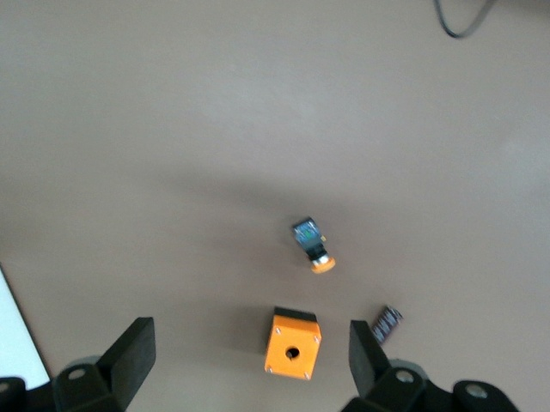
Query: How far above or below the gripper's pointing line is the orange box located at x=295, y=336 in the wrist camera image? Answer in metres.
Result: down by 0.170
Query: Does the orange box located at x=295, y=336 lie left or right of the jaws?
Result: right
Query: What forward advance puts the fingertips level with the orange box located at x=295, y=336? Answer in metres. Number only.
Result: 0.310
